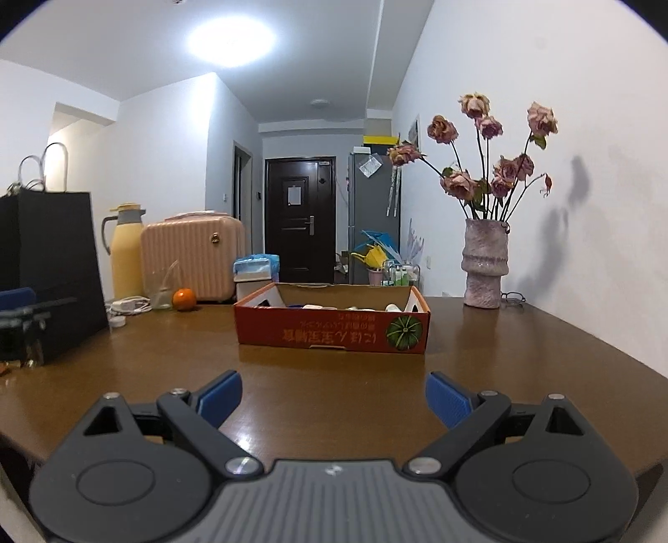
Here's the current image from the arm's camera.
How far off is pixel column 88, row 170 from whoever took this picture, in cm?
261.0 centimetres.
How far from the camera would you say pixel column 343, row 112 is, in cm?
392.2 centimetres.
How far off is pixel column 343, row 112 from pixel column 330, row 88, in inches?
33.4 inches.
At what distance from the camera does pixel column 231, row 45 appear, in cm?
197.3 centimetres.
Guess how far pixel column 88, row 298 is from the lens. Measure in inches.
20.6 inches.
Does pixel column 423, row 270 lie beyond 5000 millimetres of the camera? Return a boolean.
False
